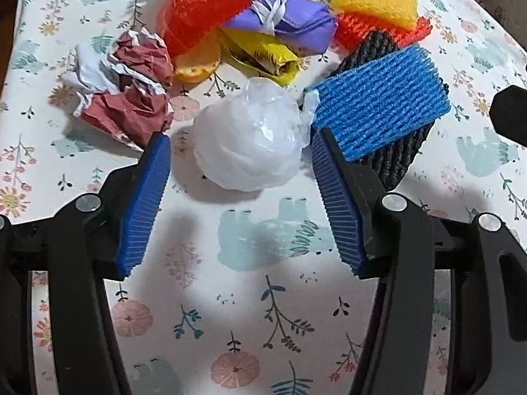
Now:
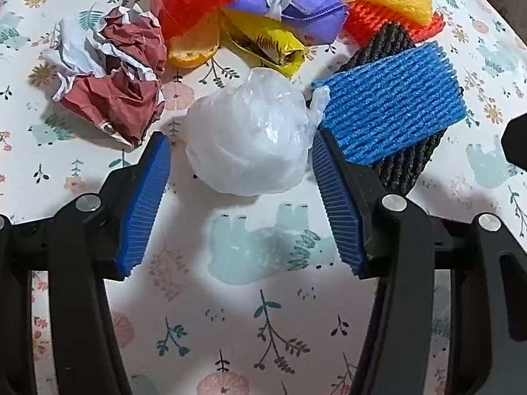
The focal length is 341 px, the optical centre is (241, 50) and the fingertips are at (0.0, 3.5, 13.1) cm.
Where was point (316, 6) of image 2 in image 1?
[306, 20]
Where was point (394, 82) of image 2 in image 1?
[378, 83]
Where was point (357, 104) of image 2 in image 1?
[345, 105]
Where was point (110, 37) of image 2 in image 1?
[122, 58]
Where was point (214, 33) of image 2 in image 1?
[215, 50]
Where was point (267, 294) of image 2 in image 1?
[272, 279]
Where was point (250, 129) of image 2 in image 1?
[248, 130]
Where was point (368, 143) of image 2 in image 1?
[357, 139]
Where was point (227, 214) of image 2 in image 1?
[233, 209]
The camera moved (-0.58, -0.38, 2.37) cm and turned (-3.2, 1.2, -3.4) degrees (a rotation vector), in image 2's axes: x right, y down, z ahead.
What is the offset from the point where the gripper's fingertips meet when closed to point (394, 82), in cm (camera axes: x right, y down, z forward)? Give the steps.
In image 1: (378, 83)
Lens distortion: too large to triangulate
Depth by eye: about 17.7 cm
Right of the camera: about 8.6 cm
Down from the camera: about 1.8 cm
Offset = (right, down, depth) - fingertips = (8.6, 1.8, 17.7) - (0.0, 3.5, 13.1) = (8.6, -1.7, 4.6) cm
Between the fingers? no
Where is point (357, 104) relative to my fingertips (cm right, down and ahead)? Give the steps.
In image 1: (345, 105)
Lens distortion: too large to triangulate
Depth by eye: about 17.4 cm
Right of the camera: about 6.3 cm
Down from the camera: about 2.9 cm
Offset = (right, down, depth) - fingertips = (6.3, 2.9, 17.4) - (0.0, 3.5, 13.1) = (6.3, -0.6, 4.3) cm
Between the fingers? no
